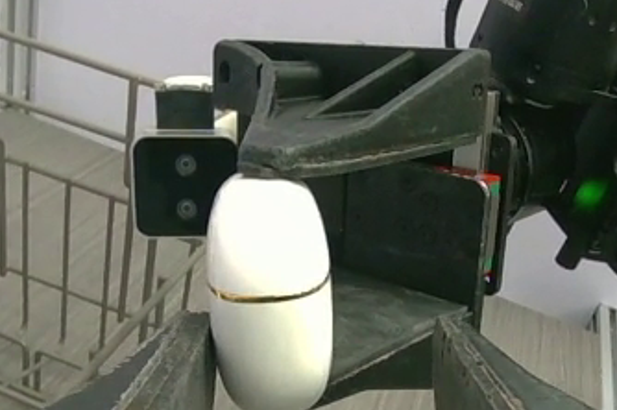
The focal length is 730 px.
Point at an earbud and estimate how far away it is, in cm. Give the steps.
Location: (268, 241)
Opposite edges: (212, 298), (330, 292)
Size in pixels = √((330 − 212)² + (298 − 292)²) = 118 px
Physical size ≈ 2.1 cm
Depth = focal length × physical size ÷ size in pixels = 730 × 2.1 ÷ 118 = 13.0 cm
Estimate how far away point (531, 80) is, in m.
0.27
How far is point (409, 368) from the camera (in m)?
0.19
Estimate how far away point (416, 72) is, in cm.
20.1
